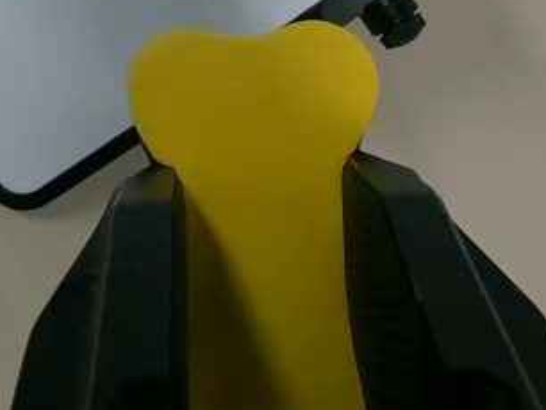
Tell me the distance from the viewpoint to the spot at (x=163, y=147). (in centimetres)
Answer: 9.3 centimetres.
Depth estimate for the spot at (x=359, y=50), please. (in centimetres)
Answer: 9.8 centimetres.
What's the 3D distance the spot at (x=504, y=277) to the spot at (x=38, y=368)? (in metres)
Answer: 0.046 metres.
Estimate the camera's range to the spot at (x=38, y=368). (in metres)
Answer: 0.064 metres.
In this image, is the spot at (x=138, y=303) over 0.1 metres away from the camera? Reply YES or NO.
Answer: NO.
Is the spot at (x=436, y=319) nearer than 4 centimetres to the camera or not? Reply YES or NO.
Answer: NO.
